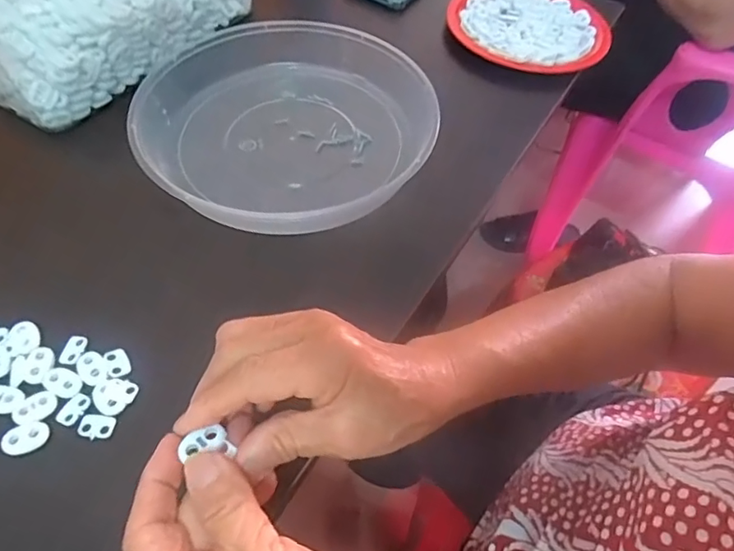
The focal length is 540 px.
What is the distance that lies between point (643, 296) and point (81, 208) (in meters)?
0.431

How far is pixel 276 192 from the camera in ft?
1.424

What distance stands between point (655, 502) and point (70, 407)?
0.312 m

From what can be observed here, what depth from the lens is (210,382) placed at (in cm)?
25.6

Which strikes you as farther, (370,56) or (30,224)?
(370,56)

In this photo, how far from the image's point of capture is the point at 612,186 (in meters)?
1.410

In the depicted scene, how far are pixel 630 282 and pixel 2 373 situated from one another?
38.5cm

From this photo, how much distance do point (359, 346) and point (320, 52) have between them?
35.8 centimetres

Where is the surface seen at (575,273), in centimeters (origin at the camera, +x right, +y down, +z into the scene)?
(29.4, -0.3, 75.5)

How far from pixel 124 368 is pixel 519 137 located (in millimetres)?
438

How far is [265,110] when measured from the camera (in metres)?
0.480

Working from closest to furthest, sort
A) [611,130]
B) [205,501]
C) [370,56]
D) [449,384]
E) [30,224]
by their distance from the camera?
[205,501] < [449,384] < [30,224] < [370,56] < [611,130]

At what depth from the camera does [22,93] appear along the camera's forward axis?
42.9cm

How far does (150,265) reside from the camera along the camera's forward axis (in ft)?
1.523

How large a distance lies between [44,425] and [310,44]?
1.237 ft

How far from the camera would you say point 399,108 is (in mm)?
474

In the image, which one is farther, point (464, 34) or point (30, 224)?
point (464, 34)

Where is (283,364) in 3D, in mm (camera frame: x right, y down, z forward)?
(-37, 39, 241)

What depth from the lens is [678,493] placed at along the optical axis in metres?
0.241

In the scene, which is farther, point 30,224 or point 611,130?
point 611,130

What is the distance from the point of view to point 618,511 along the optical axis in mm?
276

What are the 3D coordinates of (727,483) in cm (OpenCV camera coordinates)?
(15.3, 8.9, 22.6)

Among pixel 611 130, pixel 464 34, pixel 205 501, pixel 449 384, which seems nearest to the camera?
pixel 205 501
